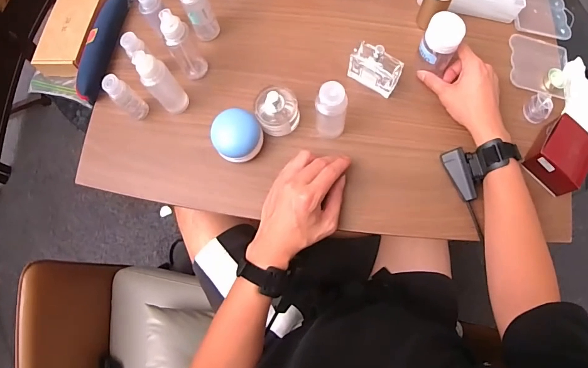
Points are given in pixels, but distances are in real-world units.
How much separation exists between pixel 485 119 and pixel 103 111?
55.3 centimetres

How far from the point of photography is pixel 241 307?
0.436m

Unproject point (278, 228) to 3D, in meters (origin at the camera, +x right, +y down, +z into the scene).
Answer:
(-0.018, 0.051, 0.451)

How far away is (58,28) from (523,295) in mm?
810

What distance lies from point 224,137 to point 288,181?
103 millimetres

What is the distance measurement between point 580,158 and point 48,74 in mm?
889

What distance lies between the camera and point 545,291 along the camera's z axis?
1.228ft

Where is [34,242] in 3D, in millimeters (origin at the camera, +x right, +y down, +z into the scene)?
(-949, 244, 1178)

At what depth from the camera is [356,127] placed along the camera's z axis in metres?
0.508

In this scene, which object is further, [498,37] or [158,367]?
[158,367]

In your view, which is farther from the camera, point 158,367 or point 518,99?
point 158,367

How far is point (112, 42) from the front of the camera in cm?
55.7

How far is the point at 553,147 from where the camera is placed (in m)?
0.424

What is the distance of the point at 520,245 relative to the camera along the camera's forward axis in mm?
400

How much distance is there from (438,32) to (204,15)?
0.317 metres

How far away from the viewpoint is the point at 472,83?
443 millimetres

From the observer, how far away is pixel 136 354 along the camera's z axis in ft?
2.362

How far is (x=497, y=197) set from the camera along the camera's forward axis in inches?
16.74

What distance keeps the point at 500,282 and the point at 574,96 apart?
0.347 m

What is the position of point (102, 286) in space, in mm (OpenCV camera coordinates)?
(-395, 219, 710)
